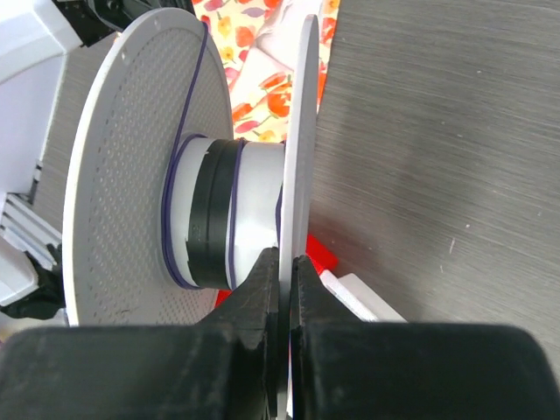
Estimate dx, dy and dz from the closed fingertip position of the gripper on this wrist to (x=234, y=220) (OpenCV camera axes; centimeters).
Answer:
(-2.2, -1.6, 1.7)

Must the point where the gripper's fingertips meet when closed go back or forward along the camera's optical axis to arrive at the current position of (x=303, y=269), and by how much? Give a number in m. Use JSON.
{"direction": "back", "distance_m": 0.030}

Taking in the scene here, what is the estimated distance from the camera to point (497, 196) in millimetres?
358

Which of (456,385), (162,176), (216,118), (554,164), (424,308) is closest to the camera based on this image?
(456,385)

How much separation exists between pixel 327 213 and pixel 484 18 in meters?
0.26

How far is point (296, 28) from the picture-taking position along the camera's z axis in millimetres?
462

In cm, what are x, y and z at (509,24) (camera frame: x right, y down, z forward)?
(22.1, -17.9, 35.4)

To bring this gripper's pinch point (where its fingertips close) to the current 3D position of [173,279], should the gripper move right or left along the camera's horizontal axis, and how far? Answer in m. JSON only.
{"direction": "left", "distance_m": 0.054}

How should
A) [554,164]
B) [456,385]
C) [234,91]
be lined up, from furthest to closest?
[234,91] > [554,164] > [456,385]

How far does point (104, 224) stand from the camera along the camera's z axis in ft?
0.43

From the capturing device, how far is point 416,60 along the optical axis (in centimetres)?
39.7

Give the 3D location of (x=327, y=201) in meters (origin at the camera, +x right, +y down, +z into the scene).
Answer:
(0.057, -0.010, 0.448)

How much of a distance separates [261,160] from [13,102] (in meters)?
0.78

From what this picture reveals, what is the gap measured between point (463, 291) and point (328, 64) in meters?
0.29

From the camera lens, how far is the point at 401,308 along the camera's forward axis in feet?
1.32

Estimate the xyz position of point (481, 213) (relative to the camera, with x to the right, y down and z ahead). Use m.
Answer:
(0.200, 0.003, 0.365)

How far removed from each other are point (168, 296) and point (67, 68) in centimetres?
68.5

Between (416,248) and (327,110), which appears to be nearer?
(416,248)

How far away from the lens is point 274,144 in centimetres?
18.3

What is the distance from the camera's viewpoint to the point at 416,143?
1.303 feet

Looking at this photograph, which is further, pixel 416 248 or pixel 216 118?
pixel 416 248

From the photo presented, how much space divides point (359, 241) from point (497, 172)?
157 millimetres

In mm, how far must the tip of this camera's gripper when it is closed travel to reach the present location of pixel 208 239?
40

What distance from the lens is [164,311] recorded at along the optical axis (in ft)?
0.59

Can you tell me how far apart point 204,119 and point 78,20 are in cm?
19.2

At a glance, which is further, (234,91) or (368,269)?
(234,91)

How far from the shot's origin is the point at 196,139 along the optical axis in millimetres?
188
